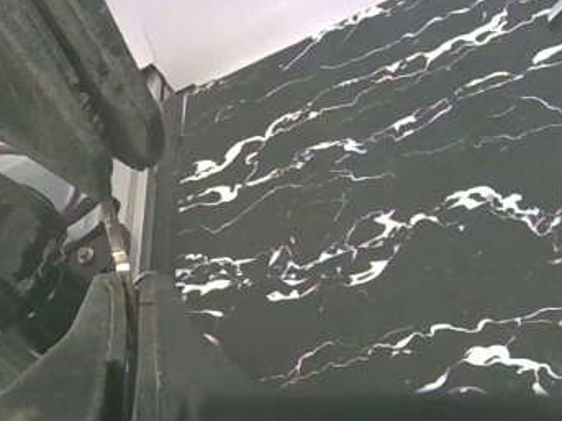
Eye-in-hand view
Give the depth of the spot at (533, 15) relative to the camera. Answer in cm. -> 53.1
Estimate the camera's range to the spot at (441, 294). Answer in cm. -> 41.3
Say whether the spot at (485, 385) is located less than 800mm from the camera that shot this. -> yes
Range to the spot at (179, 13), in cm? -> 68.7
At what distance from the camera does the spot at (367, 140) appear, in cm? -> 52.3
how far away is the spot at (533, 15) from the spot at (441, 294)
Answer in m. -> 0.233
